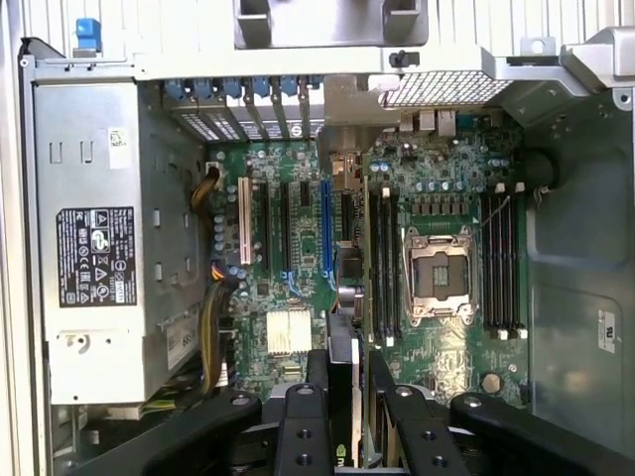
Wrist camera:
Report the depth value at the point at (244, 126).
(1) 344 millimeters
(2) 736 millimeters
(1) 344 millimeters
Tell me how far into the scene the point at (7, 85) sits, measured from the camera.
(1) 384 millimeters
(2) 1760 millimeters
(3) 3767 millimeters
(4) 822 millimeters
(1) 384 millimeters
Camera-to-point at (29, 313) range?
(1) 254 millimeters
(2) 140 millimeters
(1) 254 millimeters
